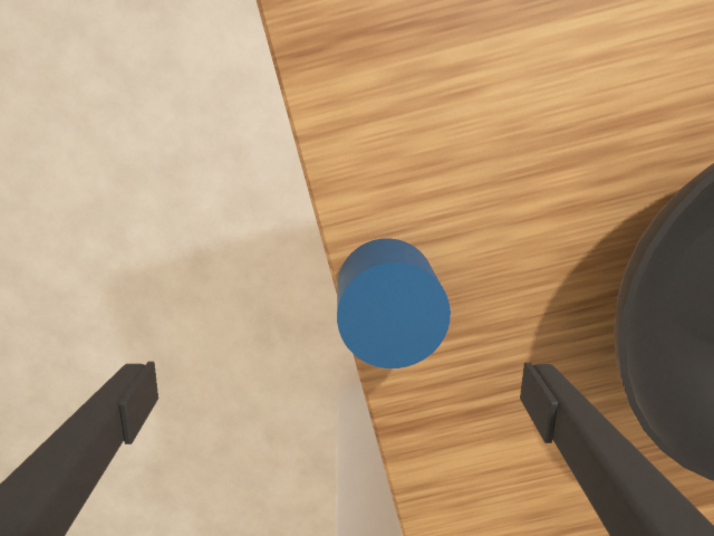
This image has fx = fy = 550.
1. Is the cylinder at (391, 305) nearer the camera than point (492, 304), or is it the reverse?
The cylinder at (391, 305).
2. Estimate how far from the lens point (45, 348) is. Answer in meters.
About 1.02 m.
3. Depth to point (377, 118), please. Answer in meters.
About 0.24 m.
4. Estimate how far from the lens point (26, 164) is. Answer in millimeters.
About 921 mm.
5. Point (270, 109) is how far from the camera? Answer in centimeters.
About 91 cm.
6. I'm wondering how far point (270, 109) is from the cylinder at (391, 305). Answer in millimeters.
About 754 mm.
